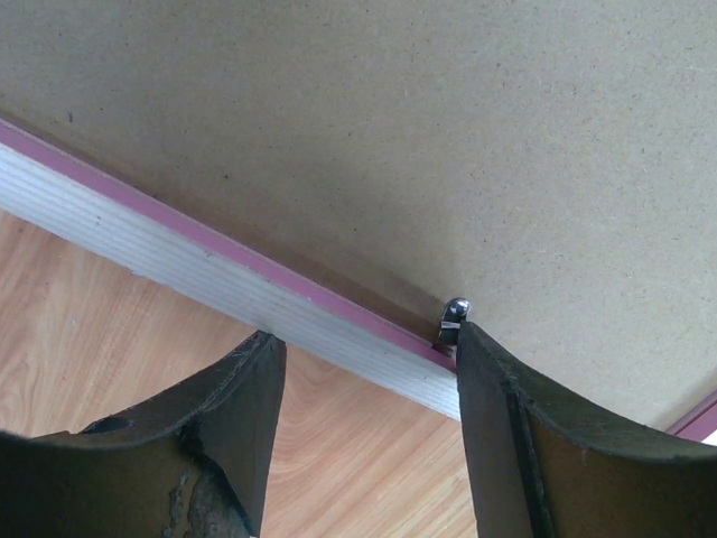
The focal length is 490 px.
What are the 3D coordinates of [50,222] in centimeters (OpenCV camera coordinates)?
(-7.5, -1.1, 12.1)

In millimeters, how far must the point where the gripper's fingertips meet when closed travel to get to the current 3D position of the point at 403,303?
14

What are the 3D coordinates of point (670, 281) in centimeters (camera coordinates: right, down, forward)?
(10.1, 0.4, 15.3)

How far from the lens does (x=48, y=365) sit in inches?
6.09

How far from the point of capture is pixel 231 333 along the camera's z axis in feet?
0.51

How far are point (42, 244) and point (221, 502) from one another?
0.10 meters

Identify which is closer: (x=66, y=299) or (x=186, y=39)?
(x=186, y=39)

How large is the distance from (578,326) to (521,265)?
0.03 meters

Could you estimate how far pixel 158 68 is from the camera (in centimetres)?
11.6

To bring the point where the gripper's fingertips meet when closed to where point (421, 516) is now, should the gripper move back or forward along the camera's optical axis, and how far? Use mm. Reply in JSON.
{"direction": "forward", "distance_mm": 60}

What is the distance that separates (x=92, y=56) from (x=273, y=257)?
0.07 m

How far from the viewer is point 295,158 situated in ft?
0.42

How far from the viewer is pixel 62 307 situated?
14.5 centimetres

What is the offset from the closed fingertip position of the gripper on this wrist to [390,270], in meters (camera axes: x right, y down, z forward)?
(0.006, -0.018, -0.002)

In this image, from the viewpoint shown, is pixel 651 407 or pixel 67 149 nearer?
pixel 67 149

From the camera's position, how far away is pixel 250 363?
105mm

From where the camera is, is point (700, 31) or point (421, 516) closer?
point (700, 31)

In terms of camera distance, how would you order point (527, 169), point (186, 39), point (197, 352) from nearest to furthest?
point (186, 39)
point (527, 169)
point (197, 352)

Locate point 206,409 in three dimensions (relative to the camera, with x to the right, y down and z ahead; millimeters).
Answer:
(-25, 23, 80)

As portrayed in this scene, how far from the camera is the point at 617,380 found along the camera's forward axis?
17.1 cm

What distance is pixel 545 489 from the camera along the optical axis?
7.2 cm

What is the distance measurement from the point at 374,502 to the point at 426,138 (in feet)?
0.50

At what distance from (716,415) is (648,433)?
0.14m

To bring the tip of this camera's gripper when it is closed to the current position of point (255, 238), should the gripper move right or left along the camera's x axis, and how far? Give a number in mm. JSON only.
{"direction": "left", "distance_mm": 33}

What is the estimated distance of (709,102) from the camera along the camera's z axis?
5.08 inches

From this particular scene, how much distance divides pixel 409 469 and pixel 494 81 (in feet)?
0.48

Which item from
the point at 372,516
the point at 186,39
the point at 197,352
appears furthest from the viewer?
the point at 372,516
